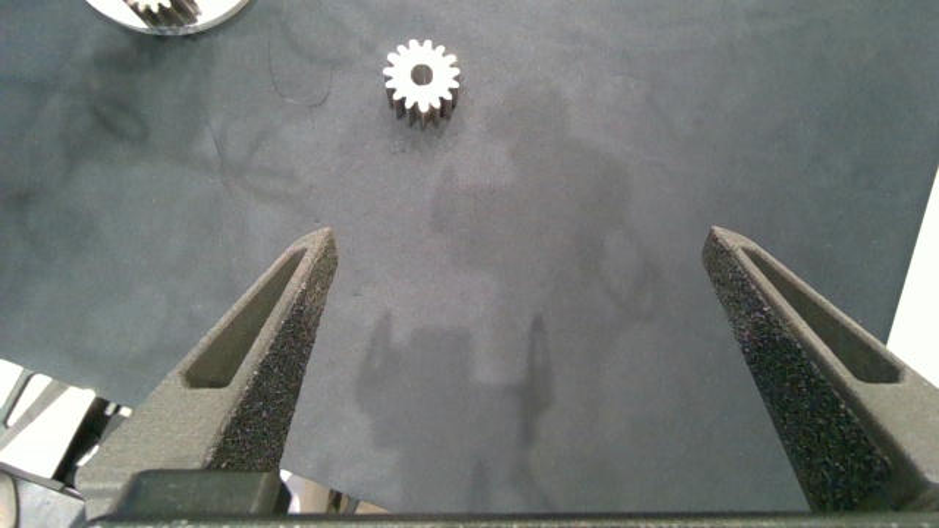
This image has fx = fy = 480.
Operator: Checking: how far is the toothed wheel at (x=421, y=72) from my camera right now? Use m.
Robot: 0.320 meters
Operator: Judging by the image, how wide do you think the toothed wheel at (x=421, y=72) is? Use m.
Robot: 0.048 meters
